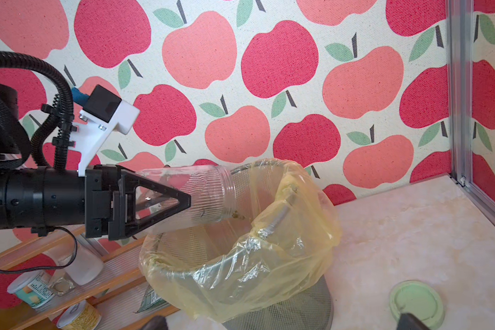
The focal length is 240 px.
Which edge of the lid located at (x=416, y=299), left or right as the camera sees it, should a person grab to hold it at the end farthest from the gripper?
[1] right
[2] left
1
To push the lid toward the gripper, which side of it should your hand go on, left or right, as seen from the camera?
[1] left
[2] right
2
